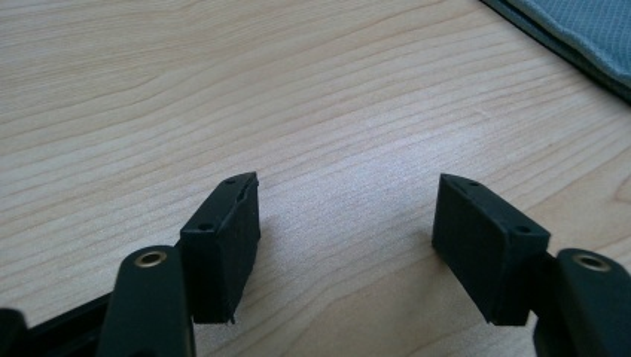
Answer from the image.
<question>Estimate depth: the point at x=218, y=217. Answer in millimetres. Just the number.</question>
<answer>72</answer>
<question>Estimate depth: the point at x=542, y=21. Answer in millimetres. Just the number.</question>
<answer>161</answer>
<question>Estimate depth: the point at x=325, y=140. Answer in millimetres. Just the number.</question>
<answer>128</answer>
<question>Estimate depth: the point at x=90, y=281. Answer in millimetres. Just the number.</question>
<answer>100</answer>
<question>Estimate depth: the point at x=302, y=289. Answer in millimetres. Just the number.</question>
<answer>99</answer>
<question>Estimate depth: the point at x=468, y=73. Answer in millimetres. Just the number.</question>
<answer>147</answer>
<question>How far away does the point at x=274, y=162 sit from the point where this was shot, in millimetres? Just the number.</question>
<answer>122</answer>
